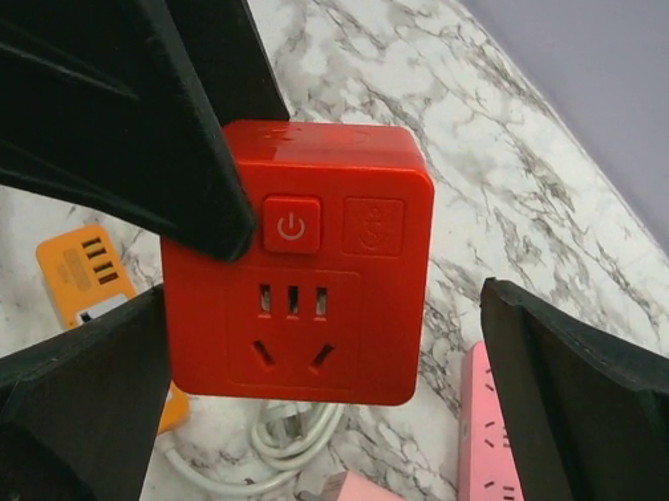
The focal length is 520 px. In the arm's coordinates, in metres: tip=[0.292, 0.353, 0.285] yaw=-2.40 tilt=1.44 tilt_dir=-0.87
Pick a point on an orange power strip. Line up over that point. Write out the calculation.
Orange power strip: pixel (86, 276)
Spot straight below the gripper: (334, 294)
Offset right in the picture ≈ -0.122 m
Offset up in the picture ≈ 0.104 m
Picture right, in the arm's axes = (cos(yaw), sin(yaw)) = (cos(-2.40), sin(-2.40)) = (-0.737, -0.675)
Picture up, in the arm's axes = (-sin(yaw), cos(yaw)) = (0.675, -0.737)
Move = offset right × picture right + offset up × picture up = -0.122 × (-0.737, -0.675) + 0.104 × (0.675, -0.737) = (0.160, 0.006) m
Goal = tip + move = (0.292, 0.353) + (0.160, 0.006) = (0.452, 0.359) m
Distance to move = √(0.160² + 0.006²) = 0.160 m
Lined up before the move (within 0.02 m)? 0.160 ≥ 0.02, so no
